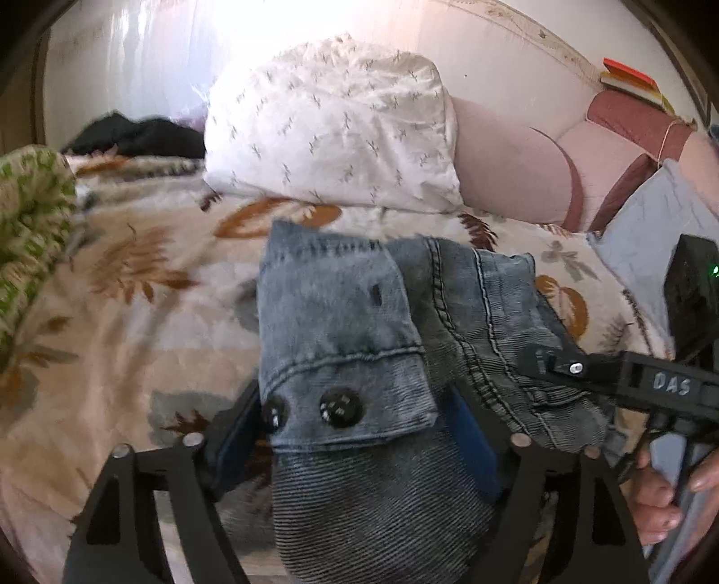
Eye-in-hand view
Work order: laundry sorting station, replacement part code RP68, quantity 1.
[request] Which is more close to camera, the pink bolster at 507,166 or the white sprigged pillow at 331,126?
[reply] the white sprigged pillow
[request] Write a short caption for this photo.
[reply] Gripper over folded denim on a bed
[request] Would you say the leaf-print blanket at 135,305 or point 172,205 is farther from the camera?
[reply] point 172,205
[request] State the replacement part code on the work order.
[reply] RP68
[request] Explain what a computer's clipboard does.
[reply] It temporarily holds copied or cut data so that it can be pasted elsewhere.
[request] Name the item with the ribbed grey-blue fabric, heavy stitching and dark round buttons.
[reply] It is a folded piece of denim clothing.
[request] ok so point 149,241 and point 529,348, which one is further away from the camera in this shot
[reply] point 149,241
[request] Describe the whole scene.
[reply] A folded denim garment sits on a bed covered with a leaf-patterned blanket, with black gripper parts in the foreground. Behind it are a white pillow with a small sprig print and some pink cushions. A hand is partly visible at the right edge.
